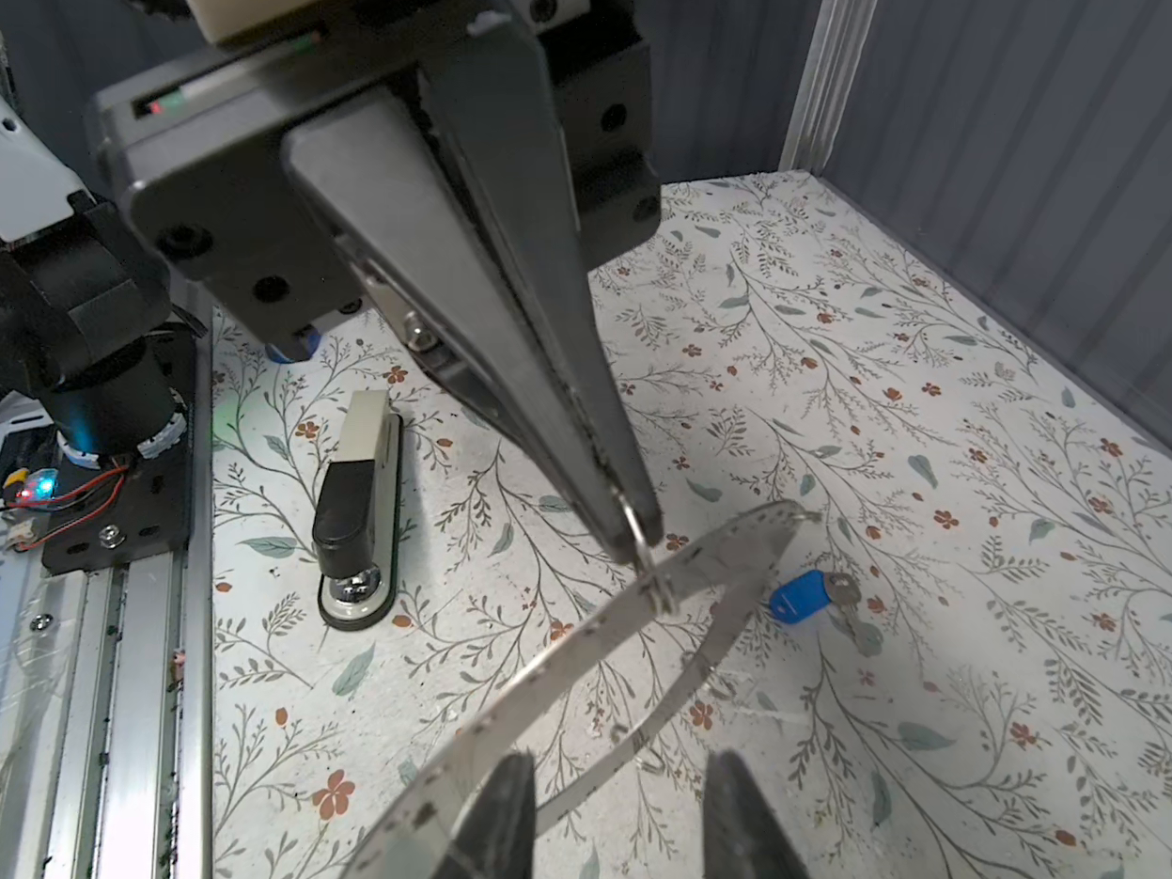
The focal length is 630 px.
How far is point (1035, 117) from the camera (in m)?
0.61
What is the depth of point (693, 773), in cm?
32.4
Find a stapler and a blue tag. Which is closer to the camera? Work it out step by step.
Stapler: at (358, 494), depth ≈ 35.1 cm
Blue tag: at (797, 599), depth ≈ 39.6 cm
Compare the depths: 35.1 < 39.6
Closer to the camera: stapler
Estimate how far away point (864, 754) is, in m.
0.34
